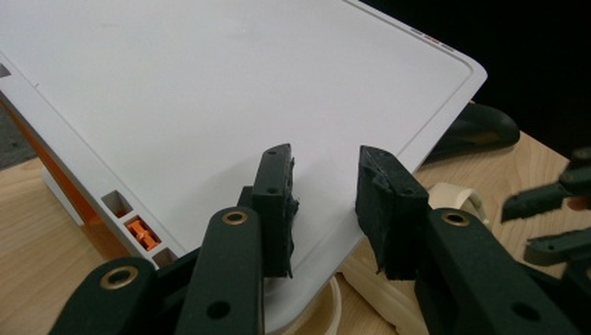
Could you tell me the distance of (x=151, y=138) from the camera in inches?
4.53

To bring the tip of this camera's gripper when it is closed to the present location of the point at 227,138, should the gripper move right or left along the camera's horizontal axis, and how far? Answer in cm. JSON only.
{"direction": "left", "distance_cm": 3.7}

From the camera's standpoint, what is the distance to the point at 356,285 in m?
0.267

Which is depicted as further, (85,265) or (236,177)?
(85,265)

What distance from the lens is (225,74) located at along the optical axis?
0.494 ft

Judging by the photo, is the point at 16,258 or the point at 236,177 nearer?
the point at 236,177

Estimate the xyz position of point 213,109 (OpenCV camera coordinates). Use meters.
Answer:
(-0.036, -0.025, 0.133)

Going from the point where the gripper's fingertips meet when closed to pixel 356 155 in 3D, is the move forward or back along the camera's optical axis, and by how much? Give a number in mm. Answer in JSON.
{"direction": "forward", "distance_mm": 20}

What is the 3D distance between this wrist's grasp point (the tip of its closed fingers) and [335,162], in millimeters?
17

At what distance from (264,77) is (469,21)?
1.911 ft

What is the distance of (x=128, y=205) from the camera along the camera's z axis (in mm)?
94

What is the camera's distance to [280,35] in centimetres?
18.7

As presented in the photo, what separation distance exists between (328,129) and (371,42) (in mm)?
103

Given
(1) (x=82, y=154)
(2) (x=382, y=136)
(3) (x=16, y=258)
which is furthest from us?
(3) (x=16, y=258)

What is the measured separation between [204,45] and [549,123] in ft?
2.072

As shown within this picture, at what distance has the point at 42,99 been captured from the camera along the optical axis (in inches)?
4.45

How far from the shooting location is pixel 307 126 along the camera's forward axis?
138mm

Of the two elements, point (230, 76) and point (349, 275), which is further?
point (349, 275)

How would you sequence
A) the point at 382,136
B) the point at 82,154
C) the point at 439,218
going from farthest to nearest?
the point at 382,136 → the point at 82,154 → the point at 439,218

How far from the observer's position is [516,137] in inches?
17.67

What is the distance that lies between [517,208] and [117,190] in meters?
0.243

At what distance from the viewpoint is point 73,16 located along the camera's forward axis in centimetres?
15.6

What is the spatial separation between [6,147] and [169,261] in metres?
1.297

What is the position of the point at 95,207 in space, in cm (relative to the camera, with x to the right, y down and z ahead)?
(-6.5, 1.3, 9.7)

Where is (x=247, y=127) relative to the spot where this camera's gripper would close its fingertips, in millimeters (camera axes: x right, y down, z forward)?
(-31, -19, 18)

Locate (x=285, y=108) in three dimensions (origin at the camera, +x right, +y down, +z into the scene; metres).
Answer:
(-0.005, -0.028, 0.143)
